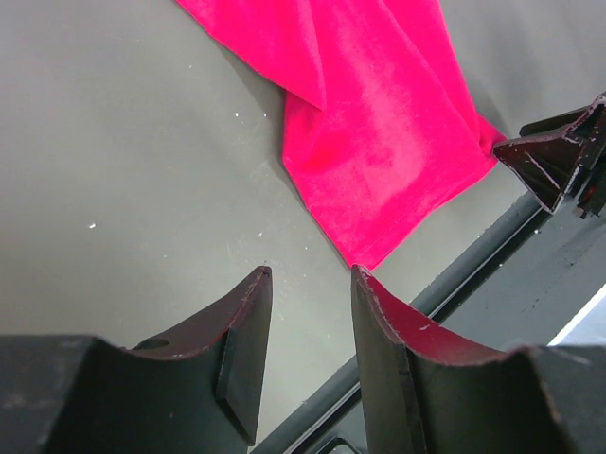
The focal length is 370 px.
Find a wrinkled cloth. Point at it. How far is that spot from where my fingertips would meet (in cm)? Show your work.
Where the fingertips would meet: pixel (310, 275), depth ≈ 14.9 cm
Wrinkled cloth: pixel (388, 139), depth ≈ 29.7 cm
Ahead = object depth - fingertip depth = 29.7 - 14.9 = 14.8 cm
Right of the fingertips ≈ 6.4 cm
Down from the fingertips ≈ -9.0 cm
Distance = sqrt(ahead^2 + right^2 + down^2) = sqrt(14.8^2 + 6.4^2 + (-9.0)^2) = 18.5 cm
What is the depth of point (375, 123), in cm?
29.2
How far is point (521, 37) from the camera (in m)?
0.337
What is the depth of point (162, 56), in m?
0.254
